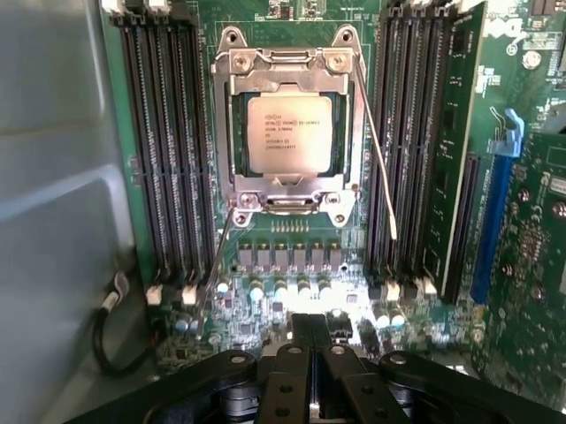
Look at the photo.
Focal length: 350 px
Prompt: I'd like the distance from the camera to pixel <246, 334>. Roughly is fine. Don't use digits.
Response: twenty-three centimetres

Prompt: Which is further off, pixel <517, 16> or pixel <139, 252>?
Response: pixel <139, 252>

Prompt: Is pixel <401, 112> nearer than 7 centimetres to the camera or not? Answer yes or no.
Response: no

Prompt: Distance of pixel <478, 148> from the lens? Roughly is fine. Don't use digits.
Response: nineteen centimetres

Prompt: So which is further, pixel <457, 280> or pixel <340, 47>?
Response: pixel <457, 280>

